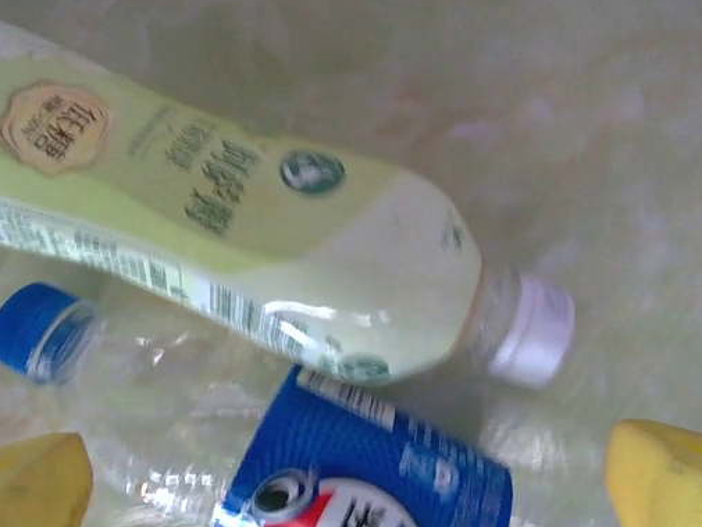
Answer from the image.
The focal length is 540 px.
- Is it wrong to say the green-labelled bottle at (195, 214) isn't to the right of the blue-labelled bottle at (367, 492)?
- no
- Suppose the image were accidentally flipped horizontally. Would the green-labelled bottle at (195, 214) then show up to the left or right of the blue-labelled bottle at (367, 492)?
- right
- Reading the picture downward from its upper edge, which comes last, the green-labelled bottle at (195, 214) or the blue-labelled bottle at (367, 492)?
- the blue-labelled bottle
